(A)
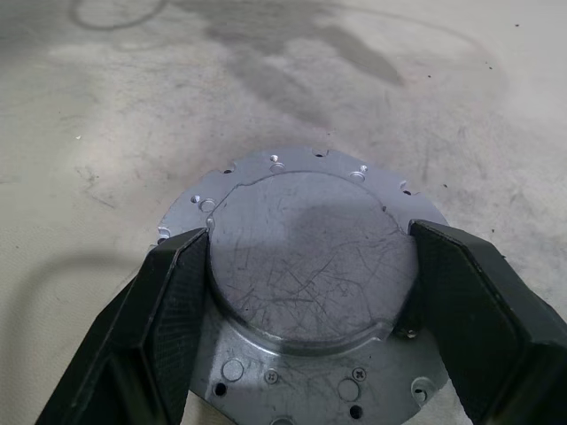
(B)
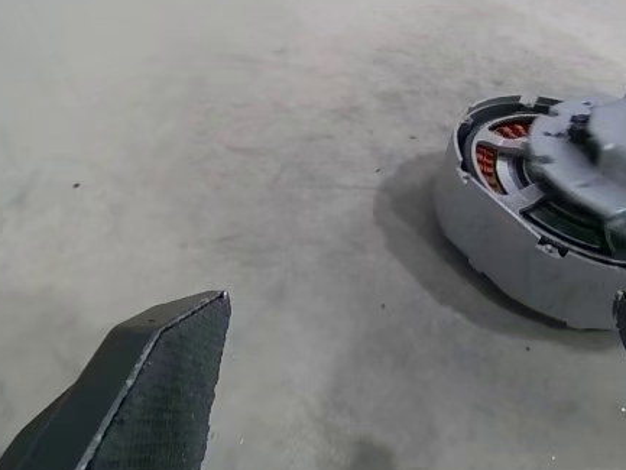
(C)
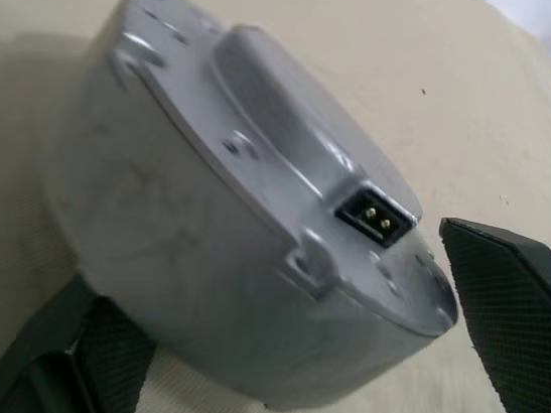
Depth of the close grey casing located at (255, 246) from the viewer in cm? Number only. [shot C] 5.7
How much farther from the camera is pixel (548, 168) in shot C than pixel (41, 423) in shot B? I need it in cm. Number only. 31.3
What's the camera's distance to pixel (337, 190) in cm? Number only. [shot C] 6.6
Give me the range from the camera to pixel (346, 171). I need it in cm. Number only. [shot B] 20.0
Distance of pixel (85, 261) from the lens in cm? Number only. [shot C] 6.7
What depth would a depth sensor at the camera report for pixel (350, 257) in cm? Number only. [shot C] 6.2
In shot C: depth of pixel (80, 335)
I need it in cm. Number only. 6.0
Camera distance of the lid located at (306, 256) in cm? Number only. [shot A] 9.5
